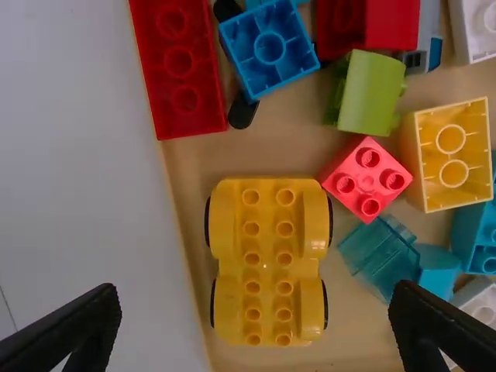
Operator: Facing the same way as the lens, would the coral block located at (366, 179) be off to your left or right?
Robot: right
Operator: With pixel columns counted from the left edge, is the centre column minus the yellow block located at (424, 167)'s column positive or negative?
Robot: negative
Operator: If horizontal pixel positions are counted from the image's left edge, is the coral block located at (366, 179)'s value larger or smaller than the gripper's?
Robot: larger
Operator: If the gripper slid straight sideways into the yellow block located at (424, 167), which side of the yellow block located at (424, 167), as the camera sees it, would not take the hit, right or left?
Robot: right
